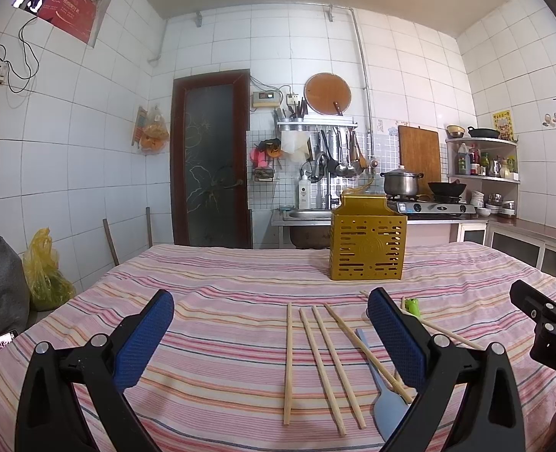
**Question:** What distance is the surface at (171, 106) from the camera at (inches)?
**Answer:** 63.9in

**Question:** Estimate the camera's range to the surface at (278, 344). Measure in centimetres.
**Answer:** 25.5cm

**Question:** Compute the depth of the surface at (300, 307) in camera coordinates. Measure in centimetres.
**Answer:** 34.2cm

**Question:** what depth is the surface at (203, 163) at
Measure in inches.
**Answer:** 68.0in

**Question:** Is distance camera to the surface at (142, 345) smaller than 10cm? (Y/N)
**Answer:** Y

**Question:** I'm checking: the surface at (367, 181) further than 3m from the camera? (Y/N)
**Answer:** N

